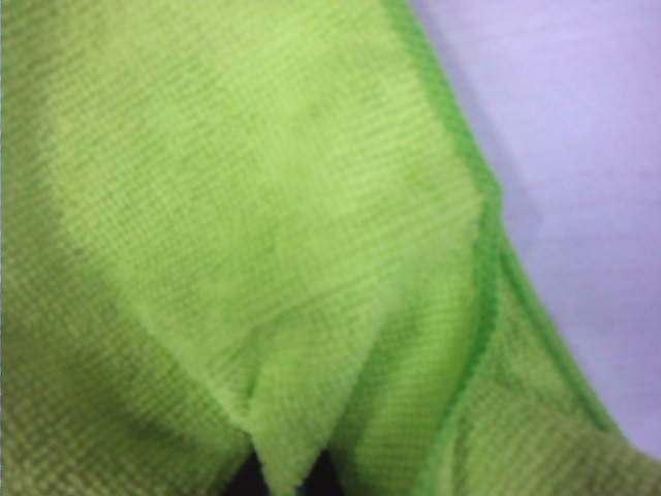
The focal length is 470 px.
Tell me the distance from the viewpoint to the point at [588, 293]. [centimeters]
From where the picture was taken, the point at [588, 293] is about 9.1 centimeters away.
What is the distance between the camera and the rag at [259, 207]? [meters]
Seen from the camera, the rag at [259, 207] lies at a depth of 0.082 meters.
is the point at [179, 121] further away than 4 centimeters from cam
yes
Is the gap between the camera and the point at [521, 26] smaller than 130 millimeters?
yes
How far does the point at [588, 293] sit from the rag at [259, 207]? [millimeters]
The distance from the rag at [259, 207] to the point at [588, 293] is 65 millimeters.
